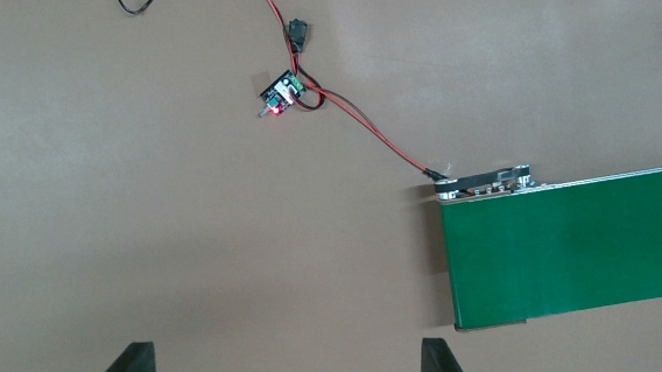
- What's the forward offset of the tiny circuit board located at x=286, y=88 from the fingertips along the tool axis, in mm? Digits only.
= 409
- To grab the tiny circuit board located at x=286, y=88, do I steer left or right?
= left
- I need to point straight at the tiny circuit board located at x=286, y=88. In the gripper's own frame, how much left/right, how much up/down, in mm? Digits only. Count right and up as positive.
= [-32, 141]
